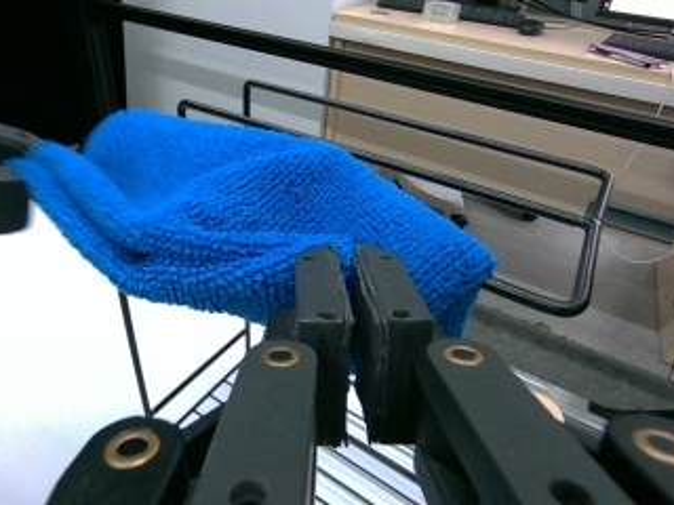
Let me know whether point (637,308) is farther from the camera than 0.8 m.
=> yes
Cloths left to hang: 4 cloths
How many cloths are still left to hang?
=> There are 4 cloths left to hang.
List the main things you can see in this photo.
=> There is a blue cloth, a black gripper, a black wire rack, and a desk with keyboards and a mouse on it.
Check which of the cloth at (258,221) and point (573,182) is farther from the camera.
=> point (573,182)
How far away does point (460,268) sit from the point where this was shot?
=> 0.11 m
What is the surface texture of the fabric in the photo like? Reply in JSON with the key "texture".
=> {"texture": "fluffy and nubbly"}
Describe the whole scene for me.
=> A black gripper is in the foreground with a blue cloth at its jaws, in front of a black metal rack. Behind the rack is a light wood-coloured desk with keyboards, a mouse and part of a screen on it. The floor below is grey.
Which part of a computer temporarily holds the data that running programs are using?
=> The RAM
